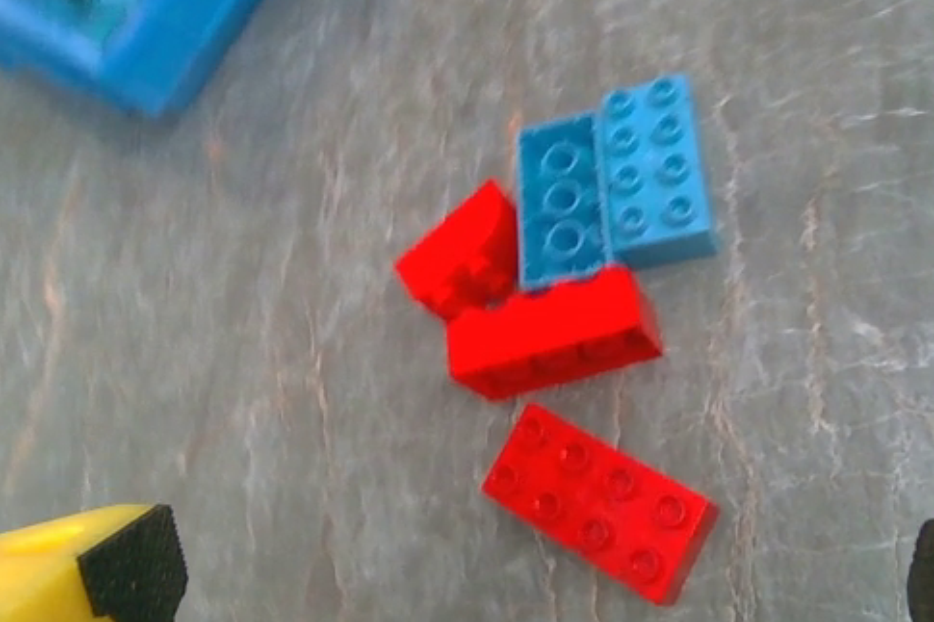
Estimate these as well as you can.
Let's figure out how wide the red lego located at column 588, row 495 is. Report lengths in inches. 1.2 in or so.
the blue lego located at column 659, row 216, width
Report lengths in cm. It measures about 3.3 cm.
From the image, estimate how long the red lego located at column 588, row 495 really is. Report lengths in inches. Best guess, 2.5 in.
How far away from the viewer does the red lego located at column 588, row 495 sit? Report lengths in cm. Approximately 21.9 cm.
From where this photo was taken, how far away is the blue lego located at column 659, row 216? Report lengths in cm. Roughly 24.8 cm from the viewpoint.
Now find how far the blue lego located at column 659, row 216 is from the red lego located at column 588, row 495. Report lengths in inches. roughly 3.6 in
